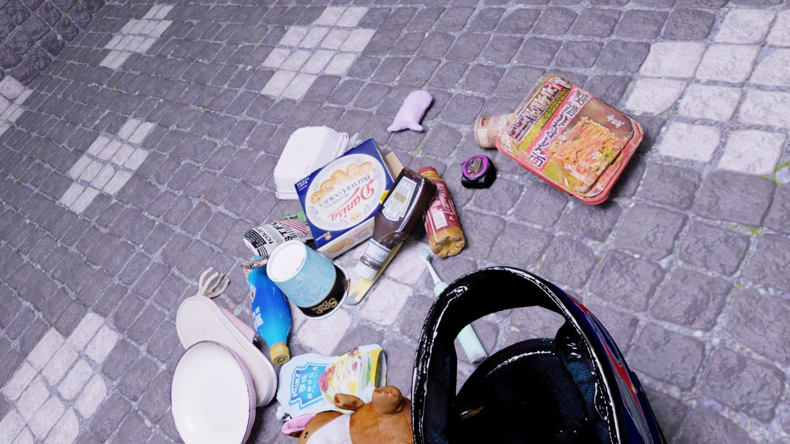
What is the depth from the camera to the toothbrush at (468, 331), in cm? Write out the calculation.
Opposite edges: (421, 248), (481, 362)
True span across the view: about 19.8 cm
Span in pixels = sqrt((481 - 421)^2 + (362 - 248)^2) = 129 px
Focal length: about 570 px
Distance = focal length * true span / span in pixels = 570 * 19.8 / 129 = 87.5 cm
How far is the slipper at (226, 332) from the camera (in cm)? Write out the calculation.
Opposite edges: (178, 307), (276, 386)
True span across the view: about 21.8 cm
Span in pixels = sqrt((276 - 178)^2 + (386 - 307)^2) = 126 px
Distance = focal length * true span / span in pixels = 570 * 21.8 / 126 = 98.6 cm
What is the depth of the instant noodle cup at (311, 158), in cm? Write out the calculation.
Opposite edges: (345, 132), (279, 198)
True span across the view: about 19.7 cm
Span in pixels = sqrt((345 - 279)^2 + (198 - 132)^2) = 93 px
Distance = focal length * true span / span in pixels = 570 * 19.7 / 93 = 120.7 cm
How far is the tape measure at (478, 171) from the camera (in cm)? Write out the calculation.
Opposite edges: (461, 171), (496, 171)
True span across the view: about 6.0 cm
Span in pixels = 496 - 461 = 35 px
Distance = focal length * true span / span in pixels = 570 * 6.0 / 35 = 97.7 cm
